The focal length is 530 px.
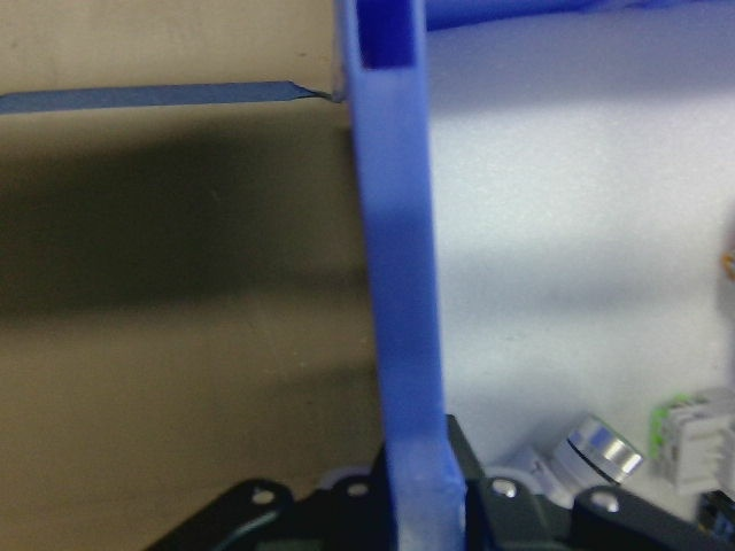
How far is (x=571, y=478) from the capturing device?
0.236 m

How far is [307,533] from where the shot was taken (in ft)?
0.324

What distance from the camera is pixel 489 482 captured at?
0.108 metres

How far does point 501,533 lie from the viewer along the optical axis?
3.74 inches

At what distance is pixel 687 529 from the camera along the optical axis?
0.319ft

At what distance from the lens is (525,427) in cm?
25.9

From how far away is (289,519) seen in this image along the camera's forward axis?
10.2cm

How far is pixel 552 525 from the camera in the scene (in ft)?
0.326

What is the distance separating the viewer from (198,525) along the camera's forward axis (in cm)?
10.0
